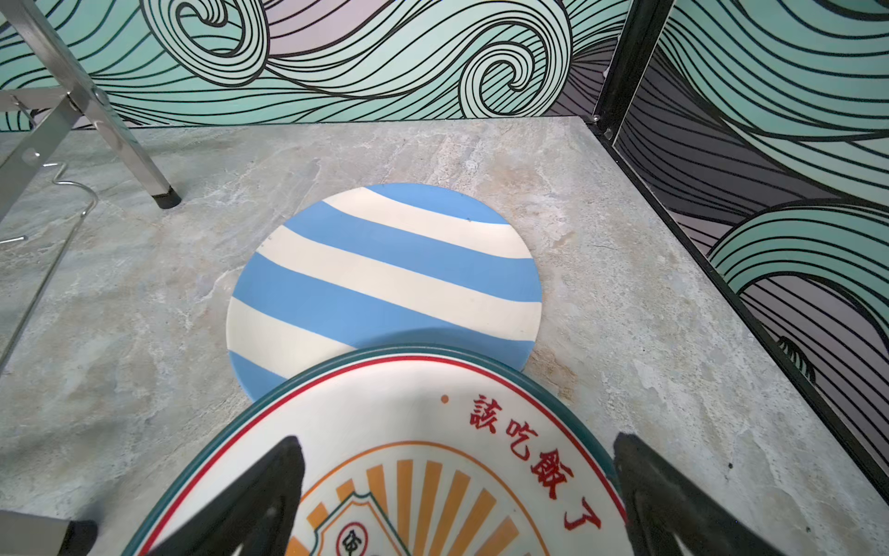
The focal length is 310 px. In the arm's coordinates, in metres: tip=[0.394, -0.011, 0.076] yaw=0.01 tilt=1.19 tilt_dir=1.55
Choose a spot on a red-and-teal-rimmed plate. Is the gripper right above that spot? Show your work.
Red-and-teal-rimmed plate: at (452, 462)
Going straight down, the gripper lands at: (445, 490)
Offset right in the picture ≈ 0.003 m
Offset up in the picture ≈ 0.011 m
Picture right, in the arm's axes = (cos(yaw), sin(yaw)) = (cos(0.01), sin(0.01)) = (1.000, 0.010)
Picture up, in the arm's axes = (-sin(yaw), cos(yaw)) = (-0.010, 1.000)
Move = offset right × picture right + offset up × picture up = 0.003 × (1.000, 0.010) + 0.011 × (-0.010, 1.000) = (0.003, 0.011) m
New position = tip + move = (0.394, -0.011) + (0.003, 0.011) = (0.397, 0.000) m
Distance to move = √(0.003² + 0.011²) = 0.011 m
Lined up (within 0.02 m)? 0.011 < 0.02, so yes
